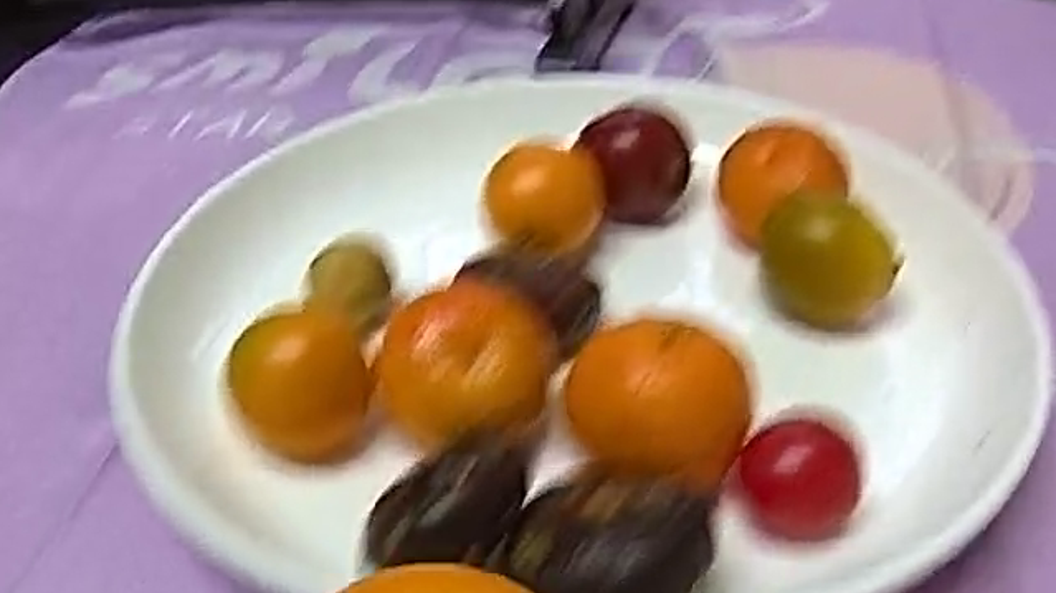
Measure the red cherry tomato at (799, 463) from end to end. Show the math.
Actual size ≈ 2.8 cm
Endpoints: (799, 417), (799, 540)
Size in the image = 540 − 417 = 123 px
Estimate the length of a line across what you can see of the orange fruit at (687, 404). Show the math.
Actual size ≈ 4.4 cm
Endpoints: (567, 375), (753, 420)
Size in the image = √((753 − 567)² + (420 − 375)²) = 191 px
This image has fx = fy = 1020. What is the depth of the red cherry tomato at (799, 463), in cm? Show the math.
Depth = focal length × actual size ÷ size in the image = 1020 × 2.8 ÷ 123 = 23.2 cm
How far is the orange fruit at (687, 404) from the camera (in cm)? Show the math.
Depth = focal length × actual size ÷ size in the image = 1020 × 4.4 ÷ 191 = 23.5 cm
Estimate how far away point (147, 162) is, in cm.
40.5
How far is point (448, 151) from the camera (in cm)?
35.5
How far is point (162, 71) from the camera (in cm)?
49.1
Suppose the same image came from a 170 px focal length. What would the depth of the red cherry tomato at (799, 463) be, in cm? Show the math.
Depth = focal length × actual size ÷ size in the image = 170 × 2.8 ÷ 123 = 3.9 cm
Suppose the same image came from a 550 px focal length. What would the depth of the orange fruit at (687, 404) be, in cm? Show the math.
Depth = focal length × actual size ÷ size in the image = 550 × 4.4 ÷ 191 = 12.7 cm
